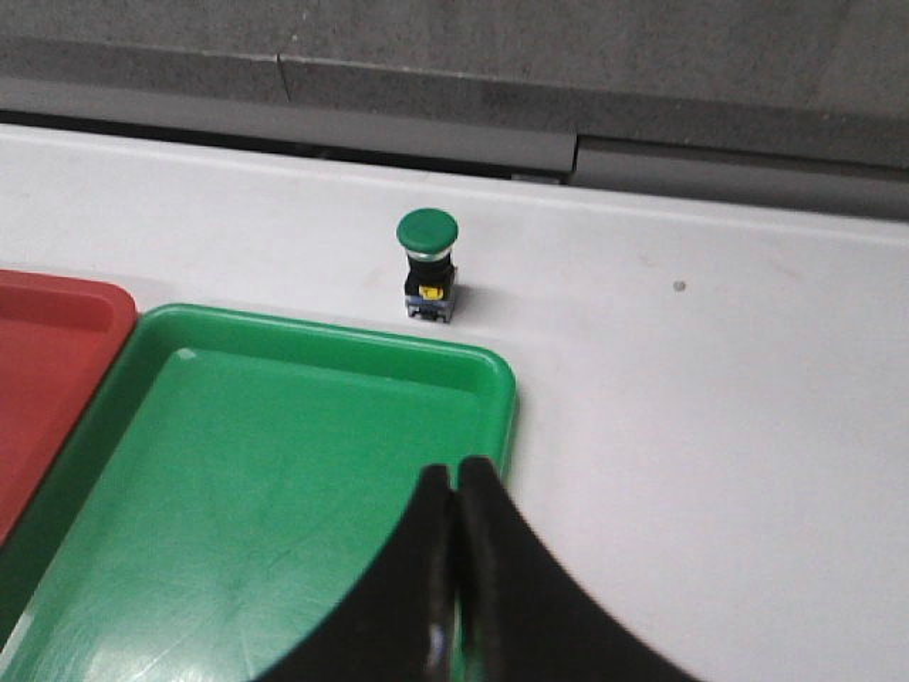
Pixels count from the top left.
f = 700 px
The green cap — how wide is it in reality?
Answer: Roughly 3.7 centimetres.
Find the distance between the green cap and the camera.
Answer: It's 42.7 centimetres away.
